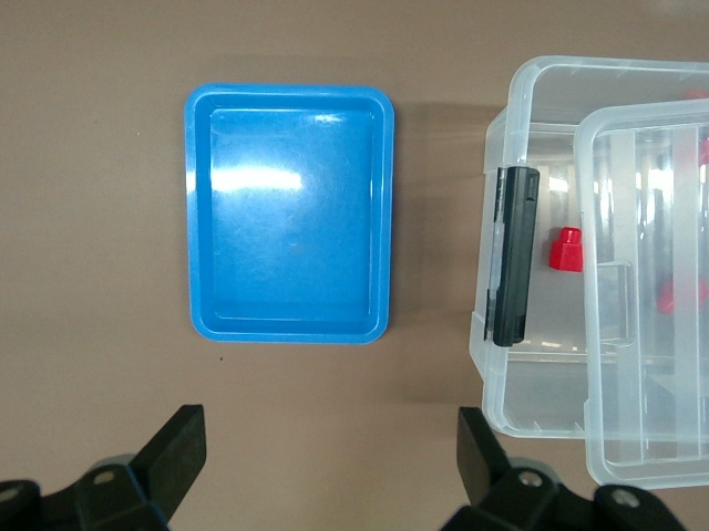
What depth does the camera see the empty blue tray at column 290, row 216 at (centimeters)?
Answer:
About 58 centimeters.
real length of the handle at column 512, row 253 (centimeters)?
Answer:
About 18 centimeters.
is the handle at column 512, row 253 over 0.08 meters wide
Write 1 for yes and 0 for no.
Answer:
0
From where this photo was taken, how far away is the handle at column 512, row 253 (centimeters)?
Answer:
About 42 centimeters.
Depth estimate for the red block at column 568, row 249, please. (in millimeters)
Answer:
About 552 millimeters.
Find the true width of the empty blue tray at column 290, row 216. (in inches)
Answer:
About 10 inches.
